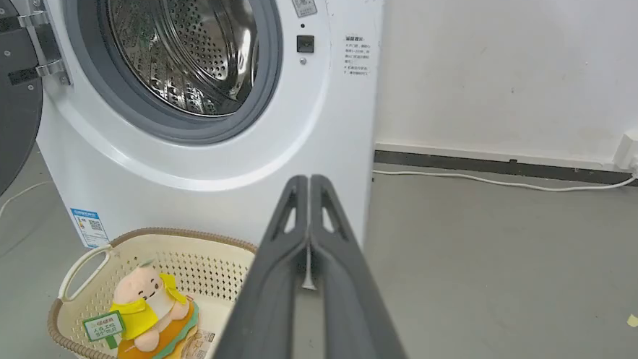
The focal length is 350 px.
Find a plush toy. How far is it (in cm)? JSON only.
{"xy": [159, 311], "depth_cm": 54.0}
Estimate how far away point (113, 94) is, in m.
0.572
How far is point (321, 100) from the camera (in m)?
0.473
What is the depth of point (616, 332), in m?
0.595
